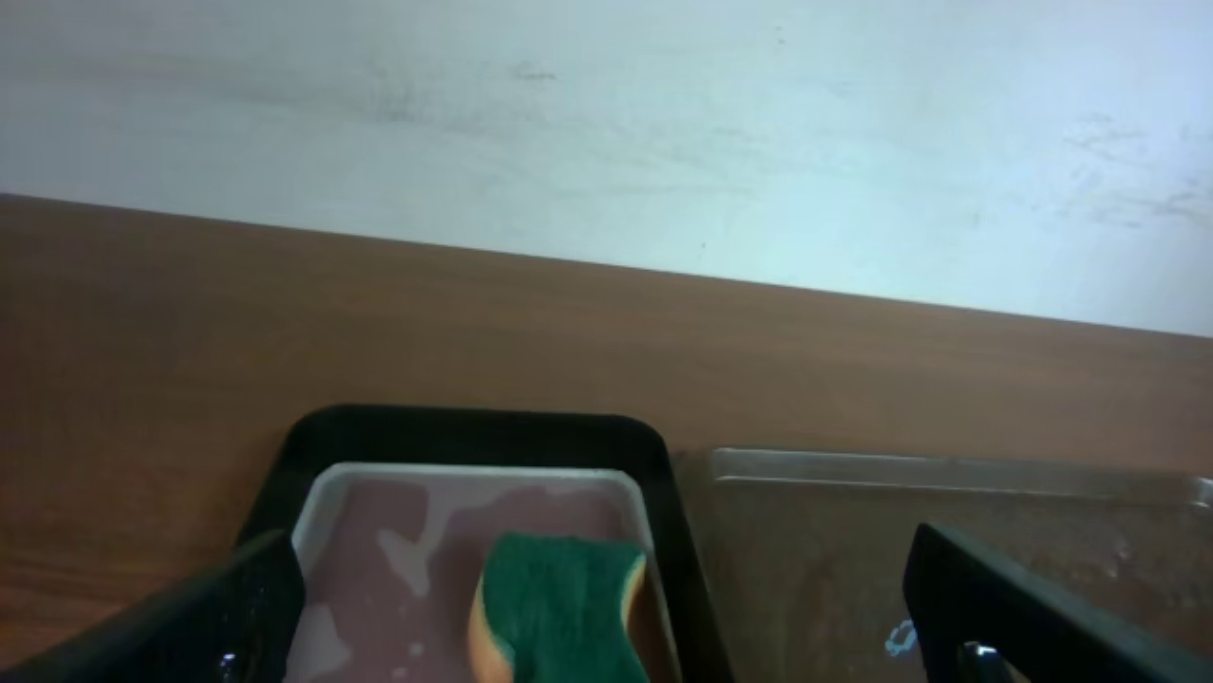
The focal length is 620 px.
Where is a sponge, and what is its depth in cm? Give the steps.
Position in the image: (558, 589)
Edges: (472, 608), (630, 608)
Size in pixels = 630 − 472 = 158 px
Physical size ≈ 6.3 cm
Distance from the camera = focal length × physical size / size in pixels = 620 × 6.3 / 158 = 24.7 cm
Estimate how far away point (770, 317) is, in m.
0.579
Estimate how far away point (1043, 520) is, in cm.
38.0
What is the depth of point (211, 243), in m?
0.543
